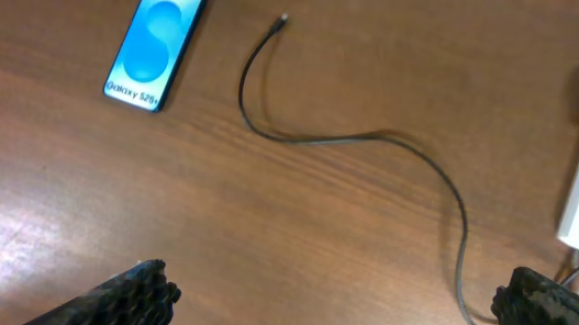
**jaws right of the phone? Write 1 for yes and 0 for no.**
1

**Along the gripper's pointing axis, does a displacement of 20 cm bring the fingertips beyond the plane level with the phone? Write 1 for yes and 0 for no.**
0

